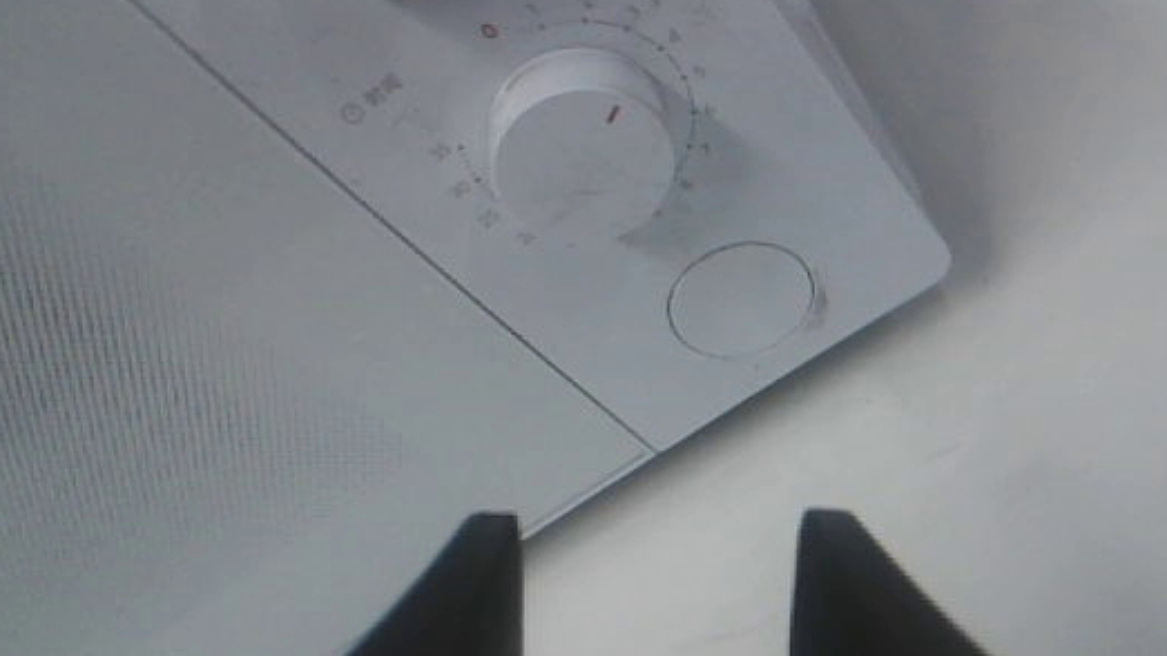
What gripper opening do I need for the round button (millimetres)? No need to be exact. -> 35 millimetres
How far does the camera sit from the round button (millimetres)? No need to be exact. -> 265 millimetres
